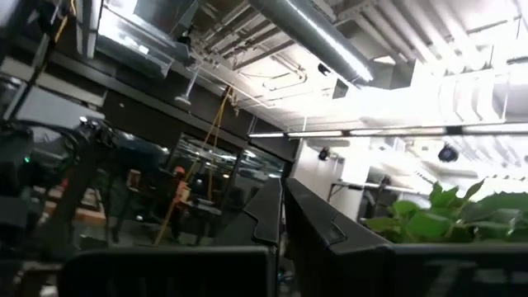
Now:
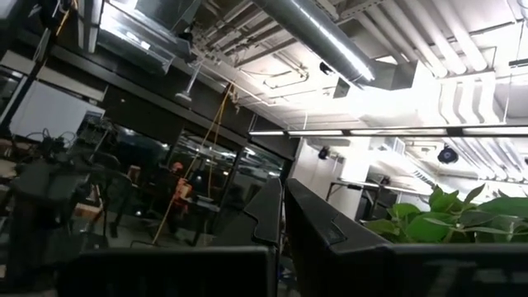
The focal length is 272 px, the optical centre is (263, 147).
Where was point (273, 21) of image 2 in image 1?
[271, 24]
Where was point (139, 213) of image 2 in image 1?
[140, 217]
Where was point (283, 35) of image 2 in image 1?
[281, 37]
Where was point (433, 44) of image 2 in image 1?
[431, 43]
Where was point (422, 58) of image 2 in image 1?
[420, 57]
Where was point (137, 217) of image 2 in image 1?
[138, 221]
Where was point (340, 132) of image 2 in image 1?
[339, 133]
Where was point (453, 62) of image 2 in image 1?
[451, 61]
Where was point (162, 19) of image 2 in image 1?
[160, 23]
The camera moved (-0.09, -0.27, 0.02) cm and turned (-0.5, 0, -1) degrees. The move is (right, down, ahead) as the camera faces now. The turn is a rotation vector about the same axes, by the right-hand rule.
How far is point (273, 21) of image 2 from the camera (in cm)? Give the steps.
Match in image 1: (271, 24)
Lens distortion: small
With the camera's turn undone = (271, 24) rotated by (0.5, 0, 1) degrees = (273, 21)
Parallax in x = 273 − 273 = 0 px, too small to triangulate
Estimated depth ≈ 271.0 cm
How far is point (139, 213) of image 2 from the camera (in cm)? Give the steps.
Match in image 1: (140, 217)
Lens distortion: small
With the camera's turn undone = (140, 217) rotated by (0.5, 0, 1) degrees = (139, 212)
Parallax in y = 212 − 213 = -1 px, too small to triangulate
Estimated depth ≈ 384.3 cm
